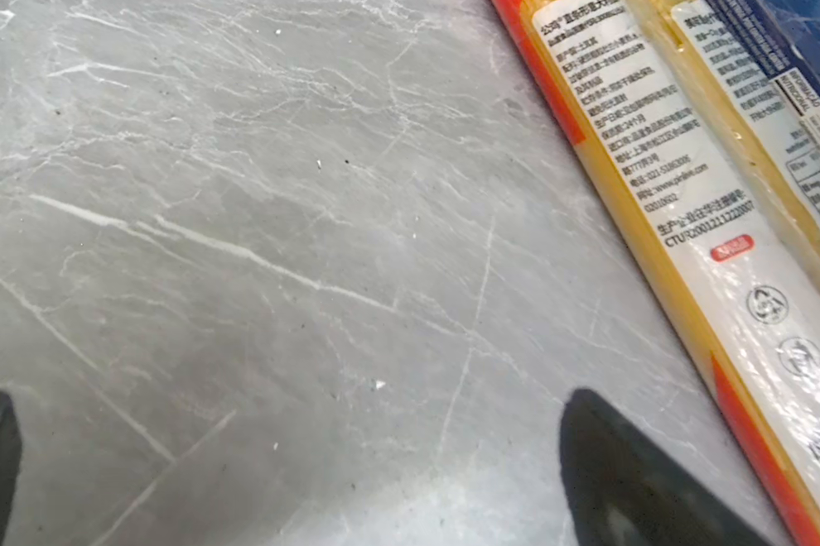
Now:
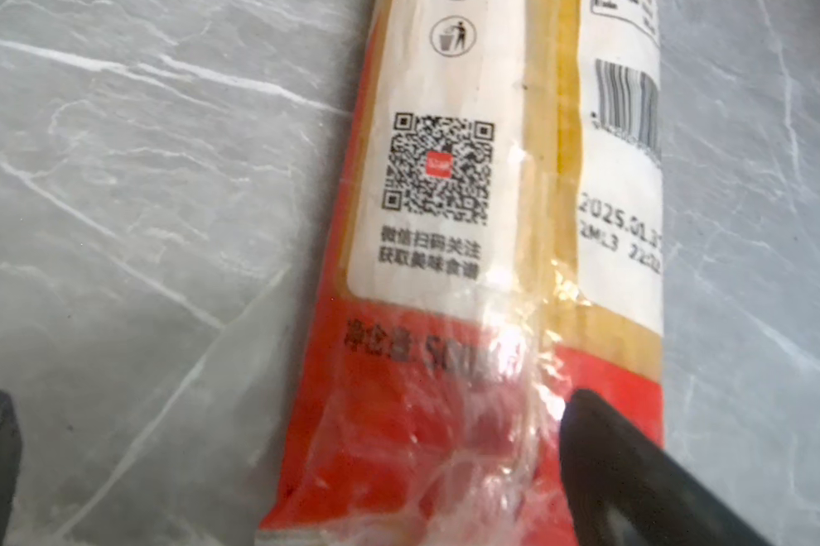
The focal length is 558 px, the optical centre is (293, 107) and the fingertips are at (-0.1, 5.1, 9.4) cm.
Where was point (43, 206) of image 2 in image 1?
[46, 337]
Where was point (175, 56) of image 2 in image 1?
[167, 217]
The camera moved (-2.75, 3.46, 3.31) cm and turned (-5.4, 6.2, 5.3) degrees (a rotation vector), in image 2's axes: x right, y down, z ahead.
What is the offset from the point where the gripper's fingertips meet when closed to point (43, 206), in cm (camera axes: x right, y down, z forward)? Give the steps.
Match in image 1: (46, 337)
Lens distortion: small, but non-square pixels can throw off triangulation
Depth ≈ 13.2 cm
Right of the camera = (x - centre x) · depth / focal length = (43 - 293) · 13.2 / 558 = -5.9 cm
Down from the camera = (y - centre y) · depth / focal length = (206 - 107) · 13.2 / 558 = 2.3 cm
Offset = (right, down, depth) - fingertips = (-5.9, 2.3, 13.2) - (-0.1, 5.1, 9.4) = (-5.8, -2.8, 3.8) cm
Between the fingers? no
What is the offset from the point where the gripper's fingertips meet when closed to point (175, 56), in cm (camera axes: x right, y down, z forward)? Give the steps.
Match in image 1: (167, 217)
Lens distortion: small, but non-square pixels can throw off triangulation
Depth ≈ 15.1 cm
Right of the camera = (x - centre x) · depth / focal length = (175 - 293) · 15.1 / 558 = -3.2 cm
Down from the camera = (y - centre y) · depth / focal length = (56 - 107) · 15.1 / 558 = -1.4 cm
Offset = (right, down, depth) - fingertips = (-3.2, -1.4, 15.1) - (-0.1, 5.1, 9.4) = (-3.1, -6.5, 5.7) cm
Between the fingers? no
